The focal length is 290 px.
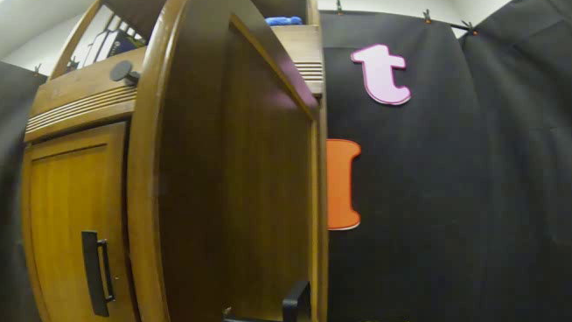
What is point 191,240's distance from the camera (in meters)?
0.118

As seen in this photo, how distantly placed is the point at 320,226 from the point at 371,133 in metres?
0.583

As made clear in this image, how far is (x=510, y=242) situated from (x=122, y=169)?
100.1cm

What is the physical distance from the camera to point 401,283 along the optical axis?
0.725 m

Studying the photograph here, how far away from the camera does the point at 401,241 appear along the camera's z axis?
0.754 m

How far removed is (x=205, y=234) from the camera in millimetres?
128

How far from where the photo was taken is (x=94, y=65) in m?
0.382

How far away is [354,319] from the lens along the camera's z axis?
718 millimetres

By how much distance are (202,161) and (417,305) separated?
2.888 ft

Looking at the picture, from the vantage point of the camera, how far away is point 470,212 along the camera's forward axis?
0.740 meters

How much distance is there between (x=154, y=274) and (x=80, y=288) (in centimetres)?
40.4

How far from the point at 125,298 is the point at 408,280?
768mm

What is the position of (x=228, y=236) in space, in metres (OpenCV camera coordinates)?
(-0.032, 0.047, 0.148)

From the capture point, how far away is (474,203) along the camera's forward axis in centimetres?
74.4

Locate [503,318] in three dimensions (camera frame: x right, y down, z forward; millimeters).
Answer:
(709, 509, 555)

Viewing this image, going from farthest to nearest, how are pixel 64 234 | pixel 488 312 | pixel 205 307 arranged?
pixel 488 312, pixel 64 234, pixel 205 307

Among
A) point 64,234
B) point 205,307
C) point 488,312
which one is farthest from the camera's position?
point 488,312

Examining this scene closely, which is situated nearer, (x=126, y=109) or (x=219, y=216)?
(x=219, y=216)

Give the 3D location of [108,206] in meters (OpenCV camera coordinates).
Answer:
(-0.261, 0.060, 0.347)

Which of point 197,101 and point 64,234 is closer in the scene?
point 197,101

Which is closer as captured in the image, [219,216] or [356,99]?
[219,216]

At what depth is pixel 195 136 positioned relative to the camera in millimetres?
130

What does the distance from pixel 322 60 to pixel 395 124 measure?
0.553 m
